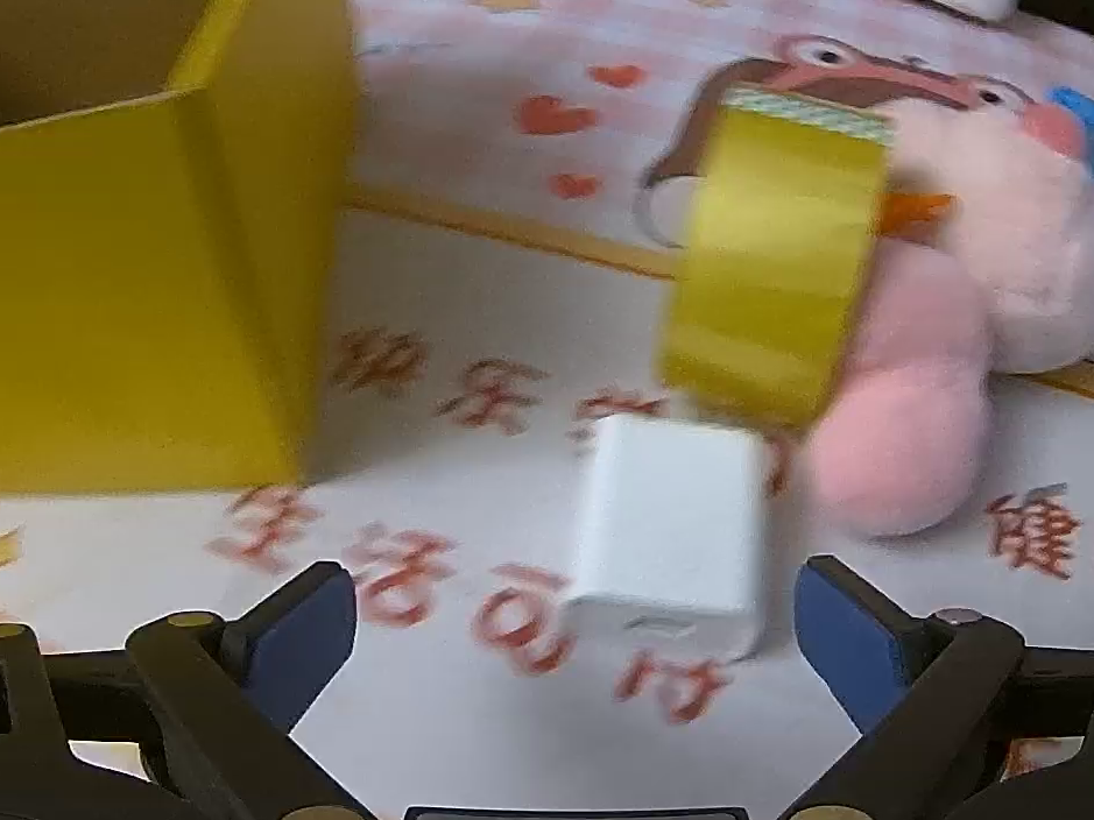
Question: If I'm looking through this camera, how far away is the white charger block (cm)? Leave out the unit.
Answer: 19.2

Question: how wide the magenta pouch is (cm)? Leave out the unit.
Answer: no magenta pouch in view

